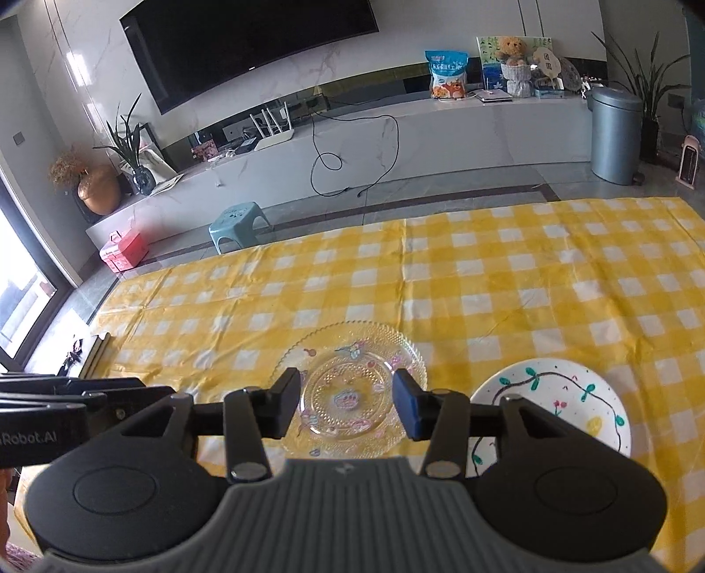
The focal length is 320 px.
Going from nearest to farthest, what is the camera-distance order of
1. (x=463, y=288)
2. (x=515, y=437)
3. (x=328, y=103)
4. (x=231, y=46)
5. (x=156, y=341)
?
1. (x=515, y=437)
2. (x=463, y=288)
3. (x=156, y=341)
4. (x=231, y=46)
5. (x=328, y=103)

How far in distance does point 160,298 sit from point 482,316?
19.81 inches

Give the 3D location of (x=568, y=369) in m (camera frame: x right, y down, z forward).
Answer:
(0.184, 0.060, 0.225)

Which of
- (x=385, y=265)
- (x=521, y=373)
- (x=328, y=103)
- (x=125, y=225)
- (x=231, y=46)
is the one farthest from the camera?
(x=125, y=225)

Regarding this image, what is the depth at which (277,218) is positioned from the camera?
1480 mm

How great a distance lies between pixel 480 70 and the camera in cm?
118.9

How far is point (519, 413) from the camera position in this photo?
7.7cm

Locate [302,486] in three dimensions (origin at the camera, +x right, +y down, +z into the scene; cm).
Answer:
(-0.8, 3.4, 5.2)

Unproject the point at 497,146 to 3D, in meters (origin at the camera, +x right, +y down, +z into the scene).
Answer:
(0.654, -0.658, 1.226)

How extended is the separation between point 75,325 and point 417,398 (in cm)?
228.4

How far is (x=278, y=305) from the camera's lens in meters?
0.404

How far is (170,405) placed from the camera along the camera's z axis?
0.079 m

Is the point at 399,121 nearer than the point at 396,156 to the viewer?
Yes

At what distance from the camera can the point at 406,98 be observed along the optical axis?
1354 mm

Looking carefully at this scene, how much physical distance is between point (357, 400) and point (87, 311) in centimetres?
210.6

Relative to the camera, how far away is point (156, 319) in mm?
469

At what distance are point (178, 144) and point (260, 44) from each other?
2.751ft

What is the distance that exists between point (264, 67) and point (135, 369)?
1.519 meters

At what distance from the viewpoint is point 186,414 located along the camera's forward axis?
7.6 cm

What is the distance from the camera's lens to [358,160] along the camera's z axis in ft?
4.521

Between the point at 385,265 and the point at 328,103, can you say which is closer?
the point at 385,265

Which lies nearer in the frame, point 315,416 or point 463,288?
point 315,416

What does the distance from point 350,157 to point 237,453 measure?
1462 mm
